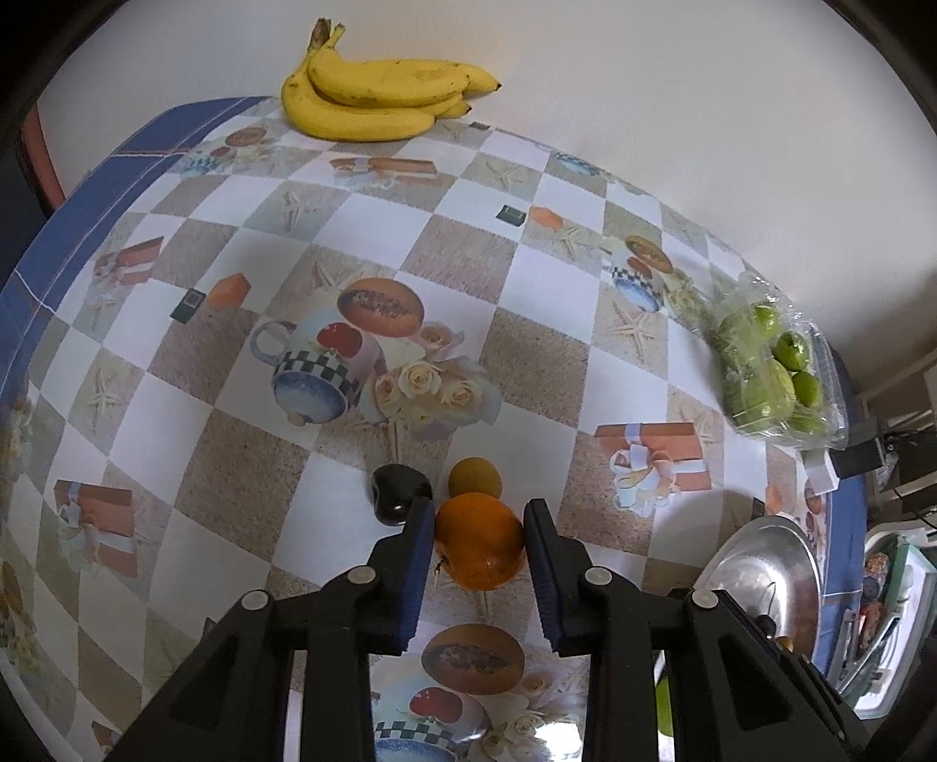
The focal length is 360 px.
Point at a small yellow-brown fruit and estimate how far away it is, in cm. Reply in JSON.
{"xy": [475, 476], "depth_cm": 16.2}
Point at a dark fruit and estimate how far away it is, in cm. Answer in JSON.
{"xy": [400, 493], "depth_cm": 15.0}
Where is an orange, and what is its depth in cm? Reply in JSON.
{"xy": [479, 541], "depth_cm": 10.6}
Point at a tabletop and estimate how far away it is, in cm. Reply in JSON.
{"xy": [527, 282], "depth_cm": 22.8}
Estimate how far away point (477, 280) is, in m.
0.220
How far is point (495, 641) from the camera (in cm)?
15.4
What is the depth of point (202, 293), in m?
0.175
